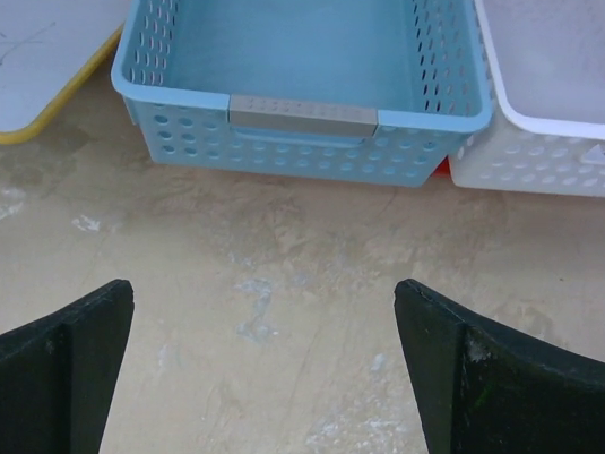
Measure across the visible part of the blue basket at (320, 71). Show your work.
Real span ≈ 21.3 cm
Opposite edges: (112, 75), (484, 75)
Span in the image = 484 - 112 = 372 px
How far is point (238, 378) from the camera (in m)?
0.39
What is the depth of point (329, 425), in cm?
38.4
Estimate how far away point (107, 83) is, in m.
0.41
